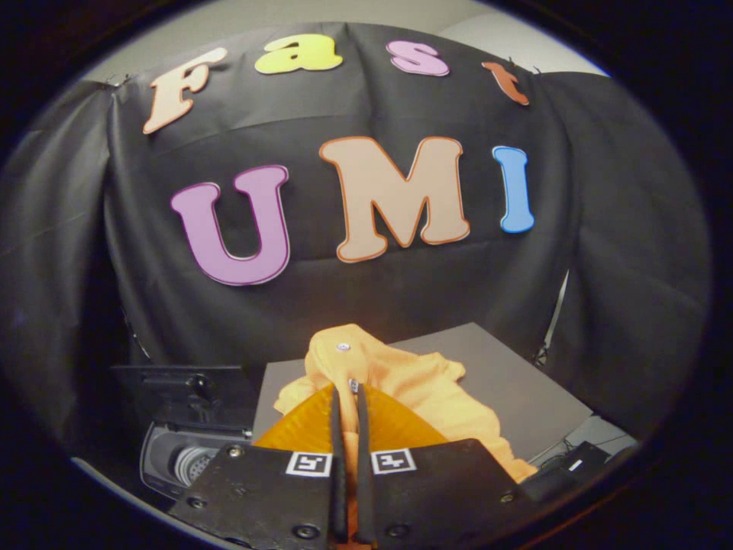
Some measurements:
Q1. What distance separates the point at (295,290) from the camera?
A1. roughly 57.2 centimeters

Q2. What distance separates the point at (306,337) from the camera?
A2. roughly 61.0 centimeters

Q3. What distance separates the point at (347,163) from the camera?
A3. roughly 49.3 centimeters

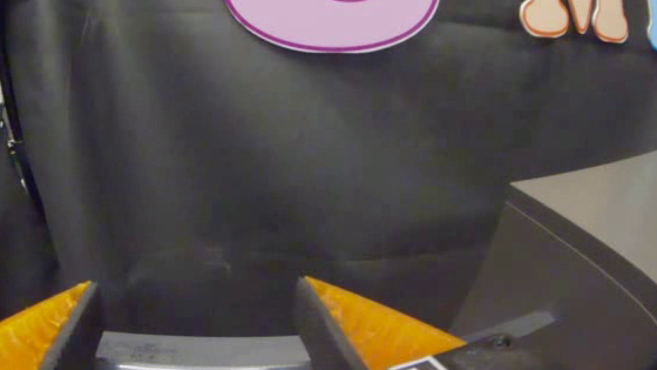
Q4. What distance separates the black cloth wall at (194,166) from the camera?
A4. roughly 40.1 centimeters

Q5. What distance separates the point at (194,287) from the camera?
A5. roughly 44.5 centimeters

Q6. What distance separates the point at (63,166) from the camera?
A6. roughly 34.3 centimeters

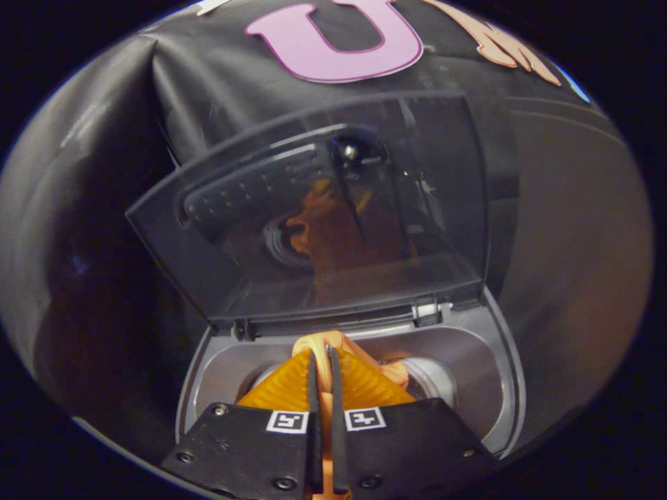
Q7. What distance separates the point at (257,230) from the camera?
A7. roughly 20.0 centimeters

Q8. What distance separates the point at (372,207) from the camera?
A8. roughly 18.4 centimeters

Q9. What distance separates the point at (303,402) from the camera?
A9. roughly 7.6 centimeters

